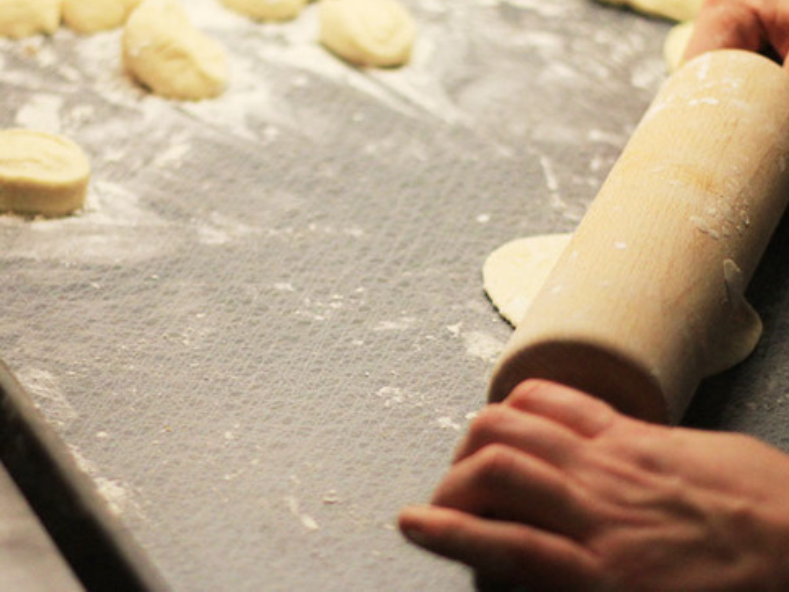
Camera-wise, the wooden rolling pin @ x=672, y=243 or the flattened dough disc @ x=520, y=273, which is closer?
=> The wooden rolling pin is closer.
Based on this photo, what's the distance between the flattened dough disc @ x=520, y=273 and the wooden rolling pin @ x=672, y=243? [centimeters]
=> Around 13.1 centimeters, point to point.
